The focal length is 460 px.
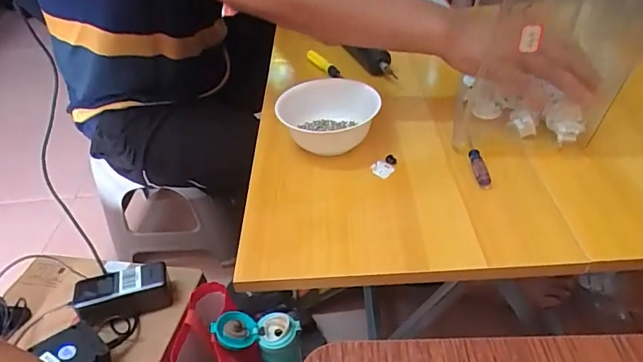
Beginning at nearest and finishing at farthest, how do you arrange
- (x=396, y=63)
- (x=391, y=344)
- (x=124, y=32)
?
(x=391, y=344), (x=396, y=63), (x=124, y=32)

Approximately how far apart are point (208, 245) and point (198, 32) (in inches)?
18.55

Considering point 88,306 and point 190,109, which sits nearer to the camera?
point 88,306

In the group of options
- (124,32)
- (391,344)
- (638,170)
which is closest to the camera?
(391,344)

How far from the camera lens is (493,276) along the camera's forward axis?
393 millimetres

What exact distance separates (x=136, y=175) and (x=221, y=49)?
0.927 feet

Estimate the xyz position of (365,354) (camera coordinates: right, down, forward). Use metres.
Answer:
(0.029, 0.113, 0.302)

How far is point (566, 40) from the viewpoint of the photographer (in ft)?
1.701

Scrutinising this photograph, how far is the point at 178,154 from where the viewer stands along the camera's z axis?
0.848m

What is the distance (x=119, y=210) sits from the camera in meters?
1.019

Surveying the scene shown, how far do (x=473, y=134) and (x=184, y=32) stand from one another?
0.526m

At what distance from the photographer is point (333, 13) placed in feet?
1.923

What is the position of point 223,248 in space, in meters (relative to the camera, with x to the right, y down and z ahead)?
(-0.221, 0.152, 1.046)

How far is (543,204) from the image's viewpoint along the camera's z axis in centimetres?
50.5

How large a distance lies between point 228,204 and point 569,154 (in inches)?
25.18

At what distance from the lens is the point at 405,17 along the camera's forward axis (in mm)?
680

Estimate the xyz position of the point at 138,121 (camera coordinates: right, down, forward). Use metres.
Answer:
(-0.317, -0.104, 0.804)

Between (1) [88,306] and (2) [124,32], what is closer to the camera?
(1) [88,306]

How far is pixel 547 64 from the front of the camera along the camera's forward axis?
0.512 metres

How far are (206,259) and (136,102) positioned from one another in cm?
42.2

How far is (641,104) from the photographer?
18.11 inches

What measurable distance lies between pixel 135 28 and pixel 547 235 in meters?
0.653

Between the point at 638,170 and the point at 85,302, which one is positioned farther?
the point at 85,302
